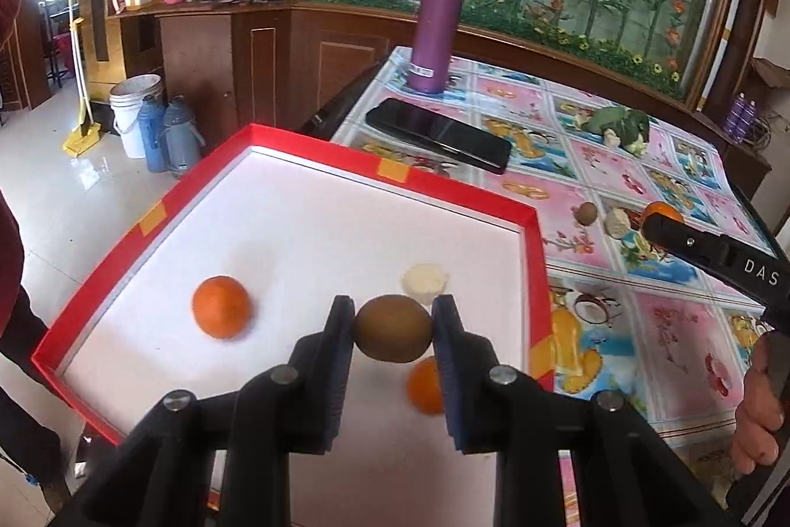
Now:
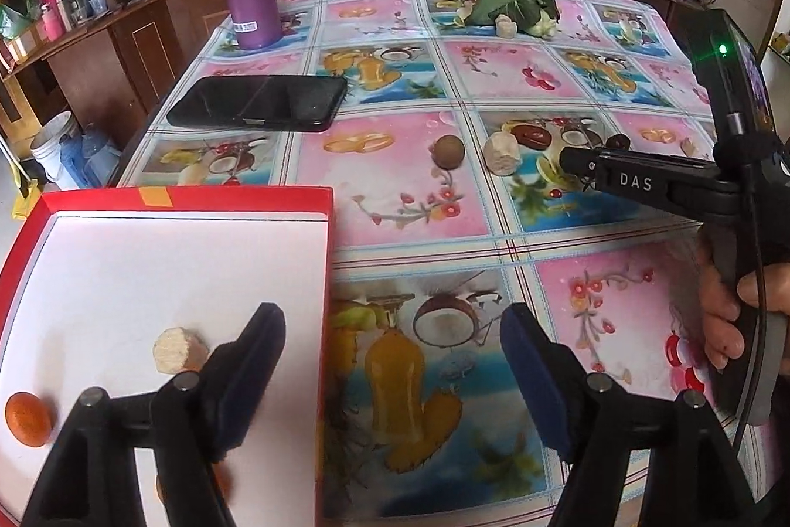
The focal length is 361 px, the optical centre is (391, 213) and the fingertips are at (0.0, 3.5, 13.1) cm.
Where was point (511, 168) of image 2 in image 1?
[621, 235]
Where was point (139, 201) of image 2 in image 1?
[371, 169]
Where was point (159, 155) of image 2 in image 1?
[360, 142]
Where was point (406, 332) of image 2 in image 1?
[570, 309]
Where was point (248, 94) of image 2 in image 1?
[439, 127]
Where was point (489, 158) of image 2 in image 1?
[610, 224]
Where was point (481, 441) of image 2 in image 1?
[613, 382]
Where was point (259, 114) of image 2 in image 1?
[453, 145]
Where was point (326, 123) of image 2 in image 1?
[502, 170]
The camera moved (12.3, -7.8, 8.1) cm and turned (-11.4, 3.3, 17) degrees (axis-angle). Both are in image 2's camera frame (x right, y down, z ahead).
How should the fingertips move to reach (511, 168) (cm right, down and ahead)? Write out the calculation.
Match in image 1: (621, 235)
Lens distortion: too large to triangulate
Depth ~ 24.2 cm
Right of the camera ~ 8.4 cm
Down from the camera ~ -3.1 cm
Offset = (right, down, depth) - fingertips = (8.4, -3.1, 24.2) - (0.0, 3.5, 13.1) = (8.4, -6.6, 11.1) cm
Between the fingers? no
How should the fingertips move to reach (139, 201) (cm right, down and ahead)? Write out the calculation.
Match in image 1: (371, 169)
Lens distortion: too large to triangulate
Depth ~ 20.6 cm
Right of the camera ~ -17.4 cm
Down from the camera ~ -0.8 cm
Offset = (right, down, depth) - fingertips = (-17.4, -0.8, 20.6) - (0.0, 3.5, 13.1) = (-17.4, -4.3, 7.5) cm
Between the fingers? no
